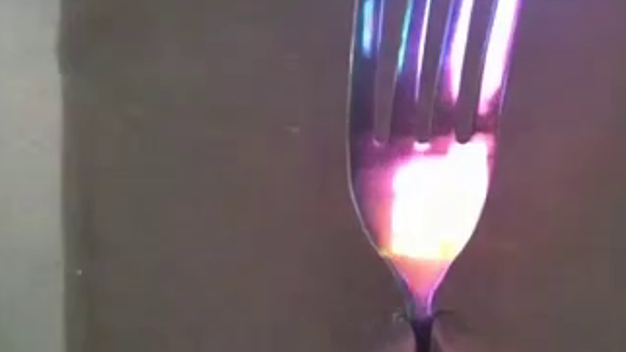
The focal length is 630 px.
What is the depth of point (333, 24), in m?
0.110
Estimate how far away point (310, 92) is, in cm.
11.2
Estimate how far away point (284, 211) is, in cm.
11.6
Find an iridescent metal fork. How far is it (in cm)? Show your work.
Pixel: (420, 156)
Edges: (350, 82), (498, 107)
Size in pixels = sqrt((498 - 350)^2 + (107 - 82)^2) = 150 px
Real size ≈ 2.5 cm
Distance from the camera = focal length * real size / size in pixels = 630 * 2.5 / 150 = 10.5 cm
